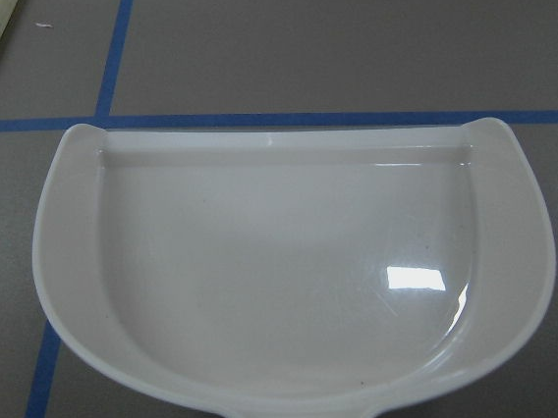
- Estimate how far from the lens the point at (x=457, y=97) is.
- 298 millimeters
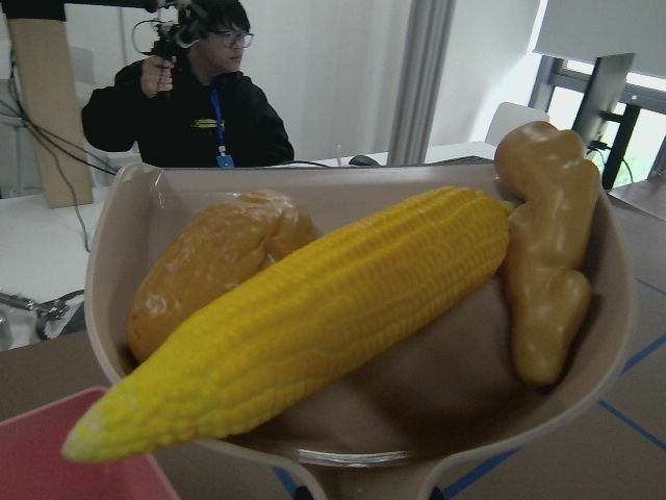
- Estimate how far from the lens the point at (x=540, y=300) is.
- 200 millimeters
